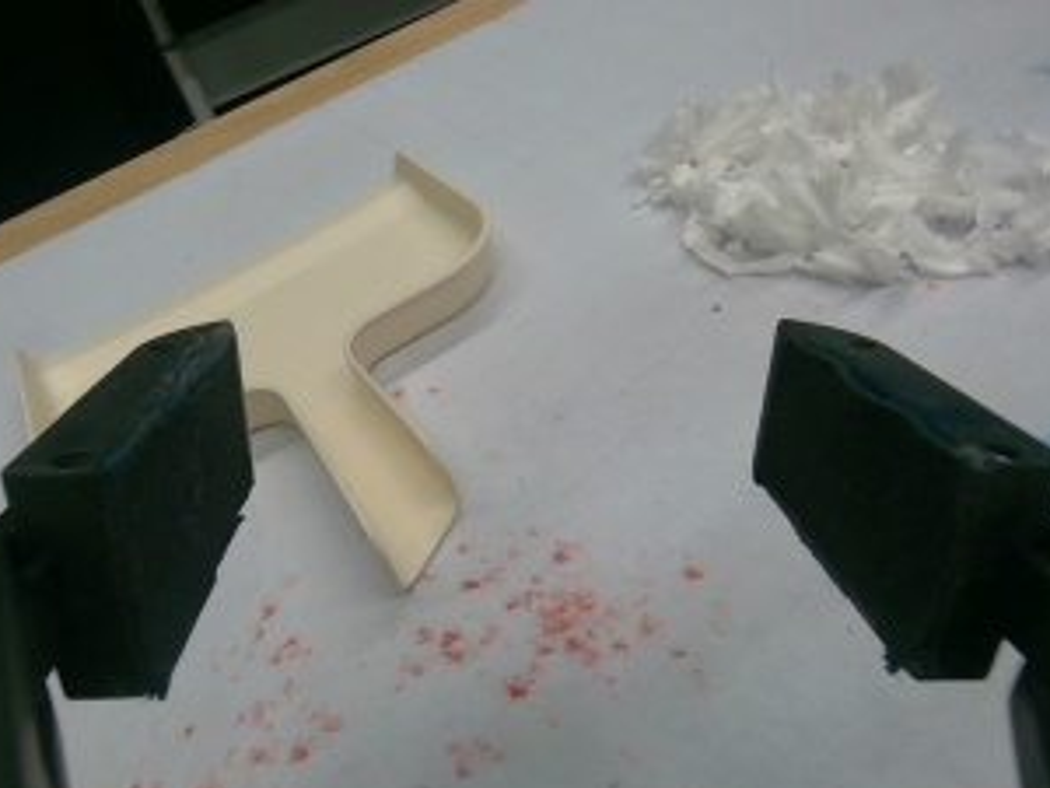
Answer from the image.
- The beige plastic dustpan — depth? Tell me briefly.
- 28.9 cm, roughly.
